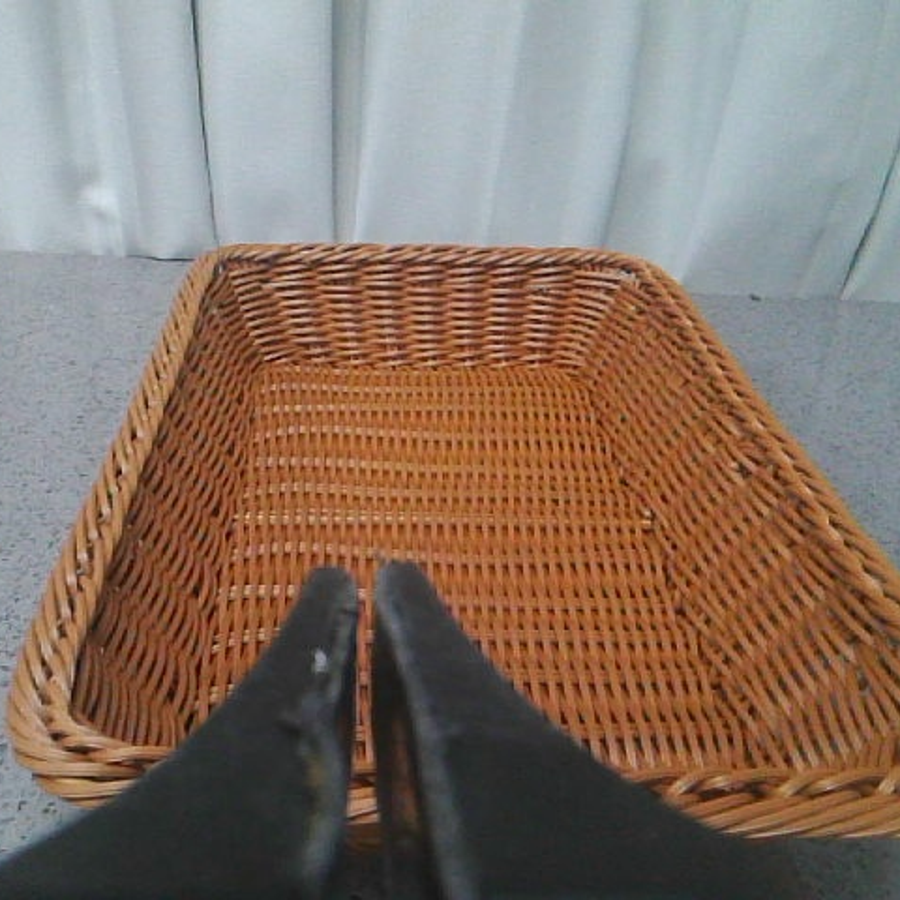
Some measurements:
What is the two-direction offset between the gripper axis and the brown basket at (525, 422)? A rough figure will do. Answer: right by 83 mm, down by 88 mm
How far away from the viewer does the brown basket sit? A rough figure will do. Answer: 442 mm
